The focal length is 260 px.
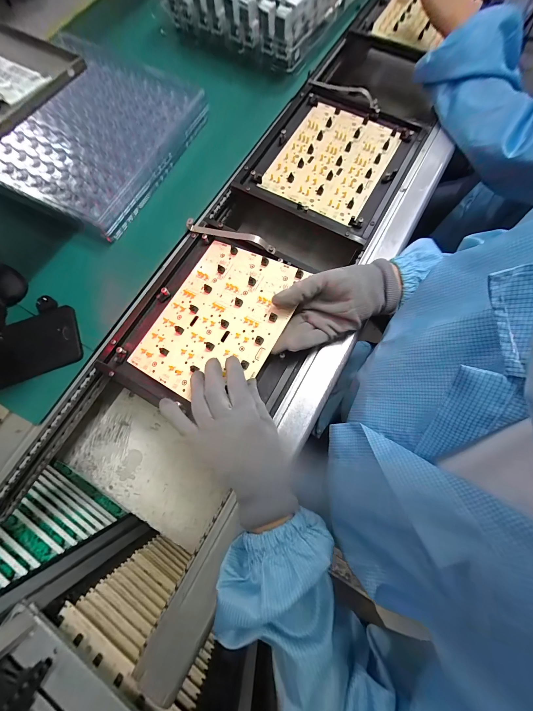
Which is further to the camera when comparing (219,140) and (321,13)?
(219,140)

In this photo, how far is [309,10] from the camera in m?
0.40

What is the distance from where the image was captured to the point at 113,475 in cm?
40.8

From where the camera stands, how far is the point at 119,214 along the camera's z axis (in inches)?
14.98

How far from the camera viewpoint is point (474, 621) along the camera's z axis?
0.16 metres

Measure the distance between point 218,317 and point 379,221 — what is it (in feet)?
0.93

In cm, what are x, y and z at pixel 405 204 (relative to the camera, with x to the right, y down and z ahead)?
(21.0, -22.8, 39.5)

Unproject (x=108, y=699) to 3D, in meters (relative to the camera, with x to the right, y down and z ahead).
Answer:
(-0.163, 0.356, 0.270)

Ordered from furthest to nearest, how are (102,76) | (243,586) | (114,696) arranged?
(102,76)
(114,696)
(243,586)

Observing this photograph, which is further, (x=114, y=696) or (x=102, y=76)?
(x=102, y=76)

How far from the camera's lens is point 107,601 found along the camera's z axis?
394 mm

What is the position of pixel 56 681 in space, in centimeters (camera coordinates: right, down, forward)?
(-22.3, 34.6, 27.7)

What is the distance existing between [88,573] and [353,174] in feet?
2.40

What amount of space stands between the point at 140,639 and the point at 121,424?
0.30 meters

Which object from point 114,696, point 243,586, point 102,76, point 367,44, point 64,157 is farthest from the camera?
point 367,44

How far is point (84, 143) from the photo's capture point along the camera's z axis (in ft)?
1.27

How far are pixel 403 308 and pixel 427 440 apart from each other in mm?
134

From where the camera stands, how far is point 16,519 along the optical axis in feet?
1.51

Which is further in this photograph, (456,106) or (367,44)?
(367,44)

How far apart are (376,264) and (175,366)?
0.881 ft

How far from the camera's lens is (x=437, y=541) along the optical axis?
18.4cm

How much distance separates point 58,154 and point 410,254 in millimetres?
506

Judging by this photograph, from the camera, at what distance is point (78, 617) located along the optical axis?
0.34m
